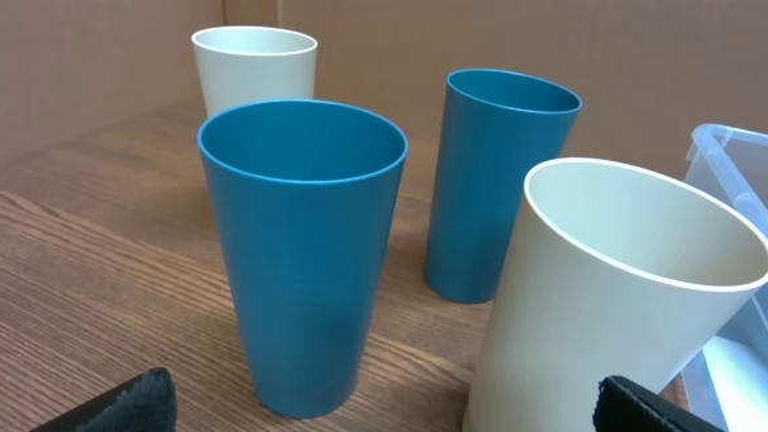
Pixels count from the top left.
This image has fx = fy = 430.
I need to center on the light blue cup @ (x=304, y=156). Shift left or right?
left
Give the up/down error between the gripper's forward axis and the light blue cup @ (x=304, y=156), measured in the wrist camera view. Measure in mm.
9 up
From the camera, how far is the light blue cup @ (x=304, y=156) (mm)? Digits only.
236
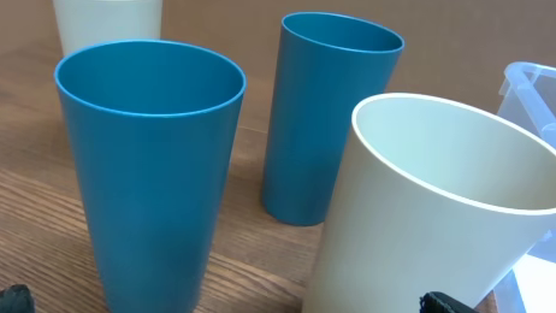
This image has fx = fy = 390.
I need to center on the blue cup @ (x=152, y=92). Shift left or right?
left
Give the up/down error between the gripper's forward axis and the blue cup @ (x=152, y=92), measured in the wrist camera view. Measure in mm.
9 up
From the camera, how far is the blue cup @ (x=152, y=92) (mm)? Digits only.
237
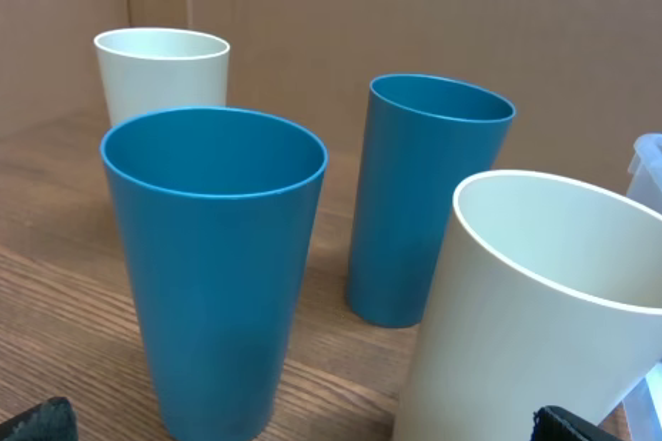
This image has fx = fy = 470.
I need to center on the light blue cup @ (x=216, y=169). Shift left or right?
left
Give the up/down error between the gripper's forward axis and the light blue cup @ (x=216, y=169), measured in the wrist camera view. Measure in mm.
9 up
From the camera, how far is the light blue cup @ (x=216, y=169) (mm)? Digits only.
236
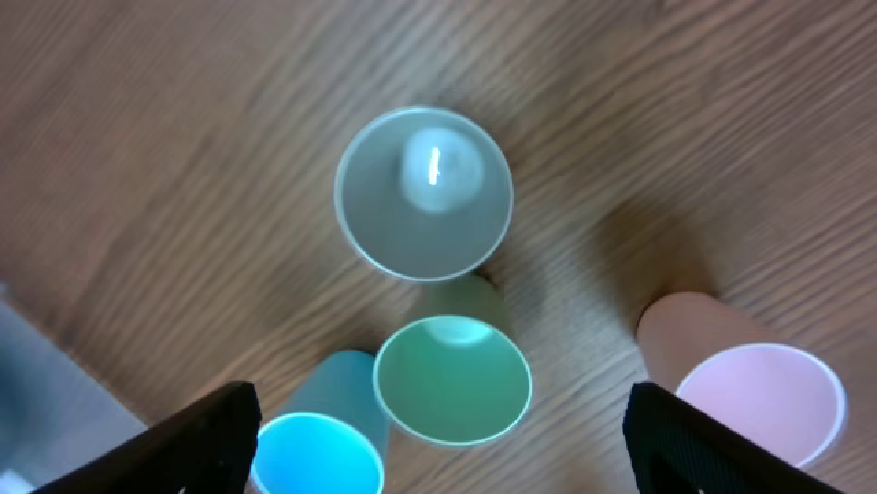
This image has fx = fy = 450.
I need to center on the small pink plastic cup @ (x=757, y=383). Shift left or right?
right
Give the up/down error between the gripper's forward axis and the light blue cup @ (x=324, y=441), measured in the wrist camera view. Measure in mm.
170 down
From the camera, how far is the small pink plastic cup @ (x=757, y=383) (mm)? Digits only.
223
